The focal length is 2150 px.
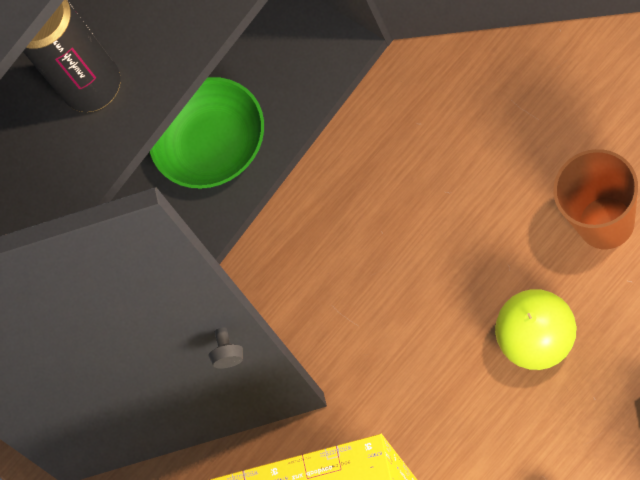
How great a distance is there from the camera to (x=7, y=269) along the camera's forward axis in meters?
1.51

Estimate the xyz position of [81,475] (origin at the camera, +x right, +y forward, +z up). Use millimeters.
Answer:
(-217, 1954, -214)

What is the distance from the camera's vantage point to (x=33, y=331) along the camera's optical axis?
162.6cm

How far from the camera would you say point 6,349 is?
164.6 centimetres

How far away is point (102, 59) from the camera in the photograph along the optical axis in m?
1.75

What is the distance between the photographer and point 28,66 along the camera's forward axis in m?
1.83

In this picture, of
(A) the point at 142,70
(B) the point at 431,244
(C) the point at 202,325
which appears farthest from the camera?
(B) the point at 431,244

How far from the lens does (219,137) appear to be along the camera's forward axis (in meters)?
2.04

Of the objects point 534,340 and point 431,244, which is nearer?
point 534,340

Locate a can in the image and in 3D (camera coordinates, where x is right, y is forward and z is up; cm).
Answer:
(74, 61), at (-19.6, 171.4, 14.3)

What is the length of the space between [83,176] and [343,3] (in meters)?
0.37

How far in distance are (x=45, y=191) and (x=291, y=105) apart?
335 mm

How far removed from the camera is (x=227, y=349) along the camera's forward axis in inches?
66.45

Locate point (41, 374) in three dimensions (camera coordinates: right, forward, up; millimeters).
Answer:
(-222, 1708, -107)

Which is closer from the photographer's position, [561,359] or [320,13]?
[561,359]

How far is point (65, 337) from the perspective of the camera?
1650mm

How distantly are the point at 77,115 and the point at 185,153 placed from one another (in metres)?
0.25

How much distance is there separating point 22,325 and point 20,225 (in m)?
0.18
